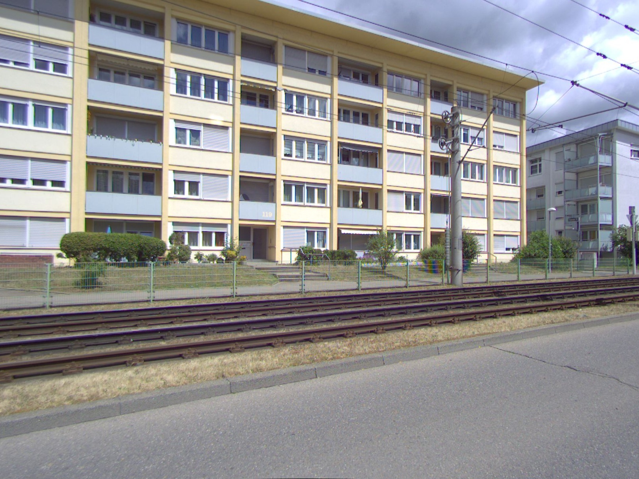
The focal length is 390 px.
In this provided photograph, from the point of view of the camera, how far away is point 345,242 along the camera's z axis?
86.2 ft

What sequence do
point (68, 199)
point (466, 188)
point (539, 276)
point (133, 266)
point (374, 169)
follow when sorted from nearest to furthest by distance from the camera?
point (133, 266)
point (68, 199)
point (539, 276)
point (374, 169)
point (466, 188)

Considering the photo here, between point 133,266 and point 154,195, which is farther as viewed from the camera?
point 154,195

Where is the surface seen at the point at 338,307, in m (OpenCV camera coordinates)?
(0.44, 1.57, 9.41)

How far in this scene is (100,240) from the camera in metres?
16.8

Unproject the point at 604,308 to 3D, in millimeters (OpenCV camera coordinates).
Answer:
(6732, 1566, 9479)

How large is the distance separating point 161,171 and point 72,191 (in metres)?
4.10

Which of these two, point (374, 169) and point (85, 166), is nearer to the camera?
point (85, 166)

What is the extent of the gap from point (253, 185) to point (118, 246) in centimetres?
868

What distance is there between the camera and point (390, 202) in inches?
1064

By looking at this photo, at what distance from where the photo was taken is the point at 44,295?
9.83 m

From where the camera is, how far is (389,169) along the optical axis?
26.9 meters

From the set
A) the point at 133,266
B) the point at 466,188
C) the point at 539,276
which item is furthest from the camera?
the point at 466,188

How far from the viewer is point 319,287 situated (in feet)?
46.5

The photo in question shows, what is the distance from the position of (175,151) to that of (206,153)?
165 centimetres

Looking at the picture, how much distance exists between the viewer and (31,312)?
8.58 metres

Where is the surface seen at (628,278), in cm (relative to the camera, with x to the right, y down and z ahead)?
(1614, 193, 2098)

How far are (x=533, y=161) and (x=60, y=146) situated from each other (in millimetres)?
50318

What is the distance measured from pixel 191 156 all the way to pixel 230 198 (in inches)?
117

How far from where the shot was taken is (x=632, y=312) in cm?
885

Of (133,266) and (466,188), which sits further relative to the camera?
(466,188)

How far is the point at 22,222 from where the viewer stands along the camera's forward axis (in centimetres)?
1768

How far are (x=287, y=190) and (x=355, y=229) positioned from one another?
499 cm
